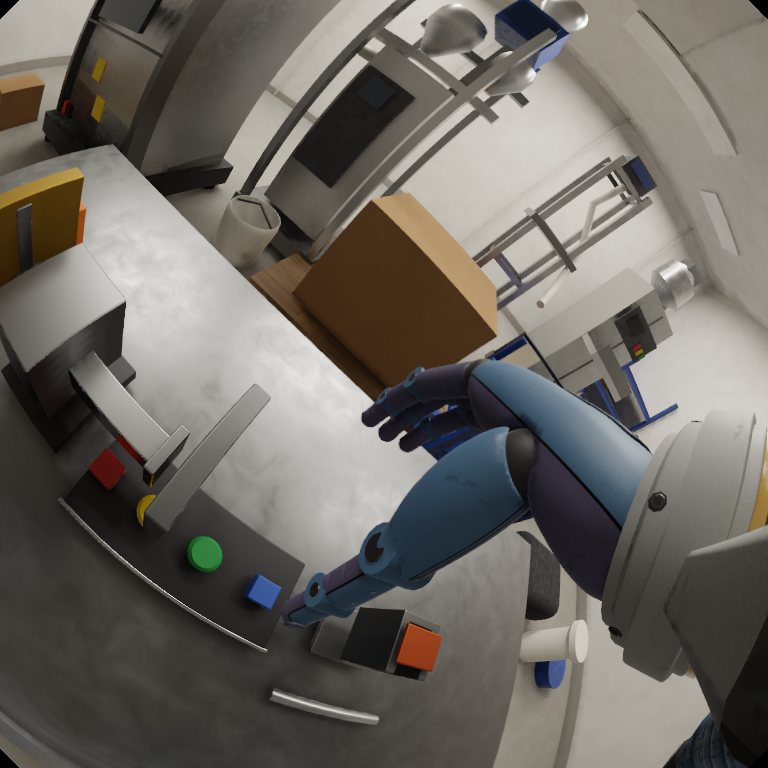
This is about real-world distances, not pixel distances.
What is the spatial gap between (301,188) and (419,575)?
2261 mm

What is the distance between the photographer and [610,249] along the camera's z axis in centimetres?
422.2

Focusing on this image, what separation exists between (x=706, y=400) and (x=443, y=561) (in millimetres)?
5330

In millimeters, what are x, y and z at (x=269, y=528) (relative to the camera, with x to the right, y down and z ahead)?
(-154, 195, 381)

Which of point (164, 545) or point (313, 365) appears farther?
point (313, 365)

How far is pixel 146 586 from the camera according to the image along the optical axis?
0.236 meters

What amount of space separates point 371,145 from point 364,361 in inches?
52.30

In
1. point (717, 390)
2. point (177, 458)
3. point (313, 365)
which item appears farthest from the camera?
point (717, 390)

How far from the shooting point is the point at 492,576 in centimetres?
63.1

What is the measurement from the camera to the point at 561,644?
4.972 feet

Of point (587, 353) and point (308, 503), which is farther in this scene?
point (587, 353)

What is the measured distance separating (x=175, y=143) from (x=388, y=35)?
147.2 centimetres

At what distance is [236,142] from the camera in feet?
7.880

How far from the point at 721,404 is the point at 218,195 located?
6138mm

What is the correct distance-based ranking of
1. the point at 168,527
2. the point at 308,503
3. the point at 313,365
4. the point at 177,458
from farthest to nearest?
the point at 313,365, the point at 308,503, the point at 177,458, the point at 168,527

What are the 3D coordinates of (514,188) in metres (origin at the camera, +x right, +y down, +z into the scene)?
(2.137, -3.202, 4.251)

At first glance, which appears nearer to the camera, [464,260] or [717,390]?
[464,260]

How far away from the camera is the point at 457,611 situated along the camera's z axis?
512 millimetres

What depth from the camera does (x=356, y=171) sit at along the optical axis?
1656 millimetres

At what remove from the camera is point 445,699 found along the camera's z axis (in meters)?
0.377

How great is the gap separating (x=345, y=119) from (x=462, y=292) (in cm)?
127.9

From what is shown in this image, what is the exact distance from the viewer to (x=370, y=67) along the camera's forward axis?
1.183 meters

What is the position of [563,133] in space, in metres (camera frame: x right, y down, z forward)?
(2.848, -3.975, 3.388)
